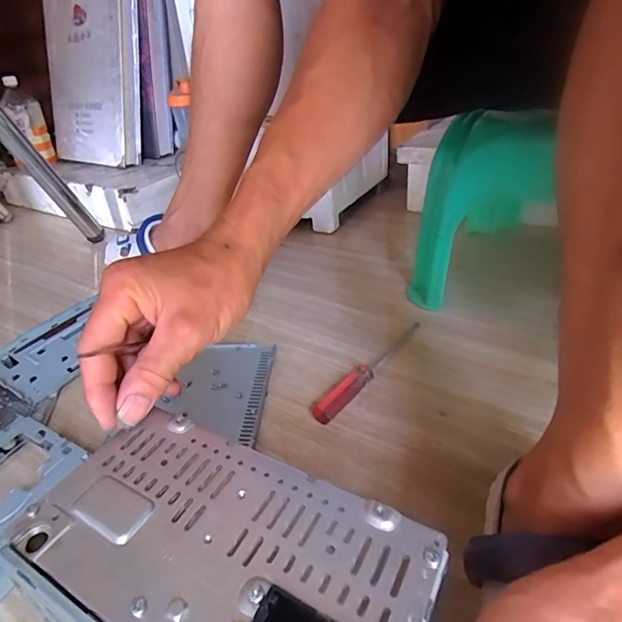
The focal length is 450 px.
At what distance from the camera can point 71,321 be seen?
1.995 feet

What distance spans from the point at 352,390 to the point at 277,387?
89mm

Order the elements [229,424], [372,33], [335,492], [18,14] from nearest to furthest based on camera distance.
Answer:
[335,492] < [372,33] < [229,424] < [18,14]

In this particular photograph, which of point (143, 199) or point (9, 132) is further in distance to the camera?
point (143, 199)

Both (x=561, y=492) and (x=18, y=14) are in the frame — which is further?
(x=18, y=14)

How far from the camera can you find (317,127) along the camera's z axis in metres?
0.311

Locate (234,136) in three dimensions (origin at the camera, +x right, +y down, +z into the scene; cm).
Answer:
(-9.8, -22.1, 56.4)

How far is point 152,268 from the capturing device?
0.833 feet

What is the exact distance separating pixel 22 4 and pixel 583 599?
71.57 inches

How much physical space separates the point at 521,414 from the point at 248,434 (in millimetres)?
257

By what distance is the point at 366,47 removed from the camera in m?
0.315

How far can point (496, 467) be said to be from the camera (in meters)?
0.395

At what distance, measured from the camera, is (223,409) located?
46.9 centimetres

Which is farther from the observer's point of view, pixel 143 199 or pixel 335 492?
pixel 143 199

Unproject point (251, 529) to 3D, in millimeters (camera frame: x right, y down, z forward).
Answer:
(-26, 95, 201)

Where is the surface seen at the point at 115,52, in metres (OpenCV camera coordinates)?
(-0.421, -0.556, 0.935)

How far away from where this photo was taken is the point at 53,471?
0.393 m

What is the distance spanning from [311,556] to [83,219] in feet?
2.749

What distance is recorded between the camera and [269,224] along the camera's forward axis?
294mm

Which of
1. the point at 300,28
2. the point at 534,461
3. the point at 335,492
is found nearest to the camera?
the point at 335,492

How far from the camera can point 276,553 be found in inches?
7.50

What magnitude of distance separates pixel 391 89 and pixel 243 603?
12.81 inches

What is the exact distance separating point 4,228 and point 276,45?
0.821m
